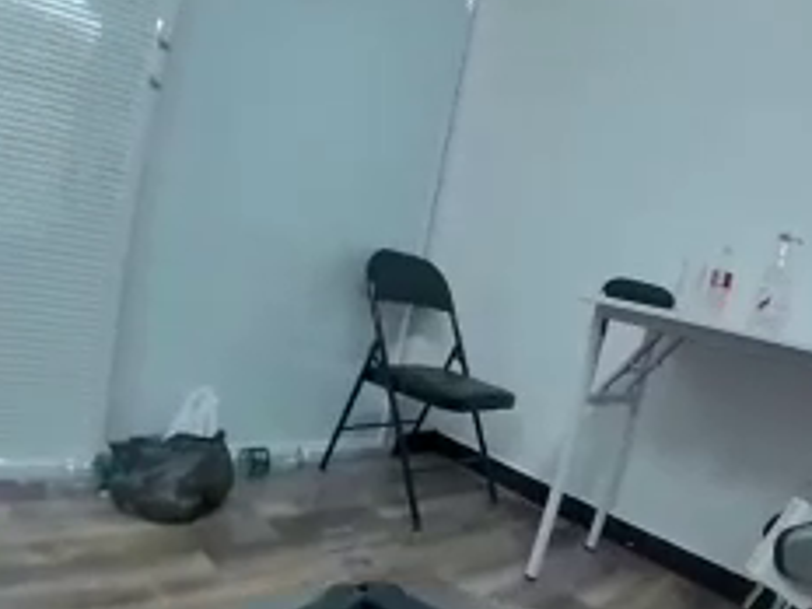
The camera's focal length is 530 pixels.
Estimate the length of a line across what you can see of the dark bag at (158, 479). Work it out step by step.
Actual span ≈ 33.3 cm
Endpoints: (106, 479), (232, 479)
Apparent span = 232 - 106 = 126 px
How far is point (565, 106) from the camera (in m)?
1.840
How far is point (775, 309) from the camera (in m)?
1.225
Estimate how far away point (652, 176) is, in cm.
157.7
